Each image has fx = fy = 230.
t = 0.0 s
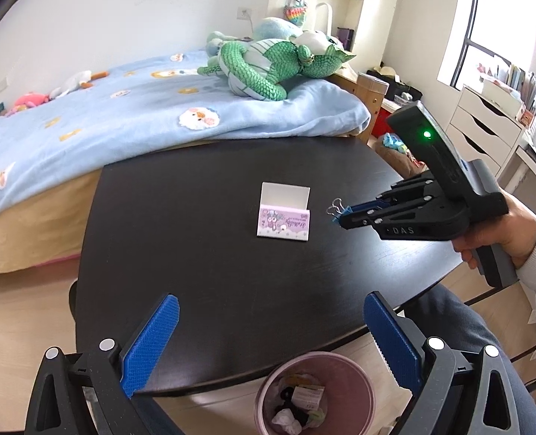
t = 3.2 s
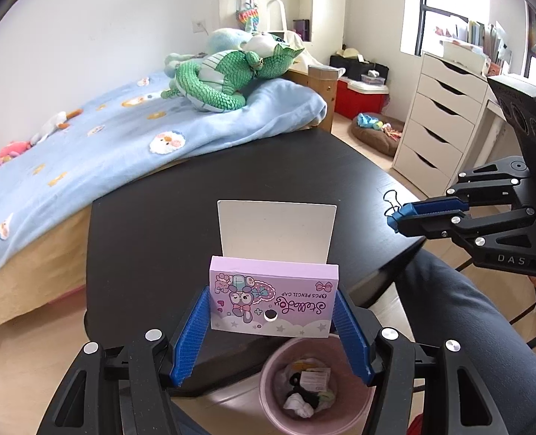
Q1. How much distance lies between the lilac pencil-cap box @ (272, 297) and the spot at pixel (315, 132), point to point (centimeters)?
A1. 52.9 centimetres.

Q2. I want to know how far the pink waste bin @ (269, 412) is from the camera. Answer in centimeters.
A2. 27.6 centimetres.

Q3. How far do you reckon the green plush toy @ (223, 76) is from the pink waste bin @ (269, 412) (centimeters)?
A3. 74.0 centimetres.

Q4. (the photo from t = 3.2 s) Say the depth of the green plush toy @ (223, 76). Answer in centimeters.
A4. 51.5 centimetres.

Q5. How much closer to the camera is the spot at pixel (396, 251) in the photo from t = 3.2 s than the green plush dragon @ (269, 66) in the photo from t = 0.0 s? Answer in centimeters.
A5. 18.4 centimetres.

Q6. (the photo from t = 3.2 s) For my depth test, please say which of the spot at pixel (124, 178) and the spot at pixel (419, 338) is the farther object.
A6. The spot at pixel (124, 178).

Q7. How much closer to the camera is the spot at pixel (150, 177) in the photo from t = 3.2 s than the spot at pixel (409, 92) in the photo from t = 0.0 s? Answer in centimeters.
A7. 83.8 centimetres.

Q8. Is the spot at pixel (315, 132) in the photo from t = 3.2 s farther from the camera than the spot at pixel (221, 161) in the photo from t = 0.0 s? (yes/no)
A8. Yes.

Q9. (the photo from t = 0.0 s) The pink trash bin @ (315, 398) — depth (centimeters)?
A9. 38.9 centimetres.

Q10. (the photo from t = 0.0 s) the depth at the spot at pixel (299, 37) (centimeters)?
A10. 50.5 centimetres.

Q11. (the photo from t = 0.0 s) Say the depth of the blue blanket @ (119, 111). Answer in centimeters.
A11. 48.1 centimetres.

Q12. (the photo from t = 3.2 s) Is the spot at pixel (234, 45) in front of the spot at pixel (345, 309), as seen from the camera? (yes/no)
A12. No.

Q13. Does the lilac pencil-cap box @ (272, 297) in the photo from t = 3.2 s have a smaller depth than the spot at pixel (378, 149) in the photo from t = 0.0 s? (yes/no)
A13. Yes.

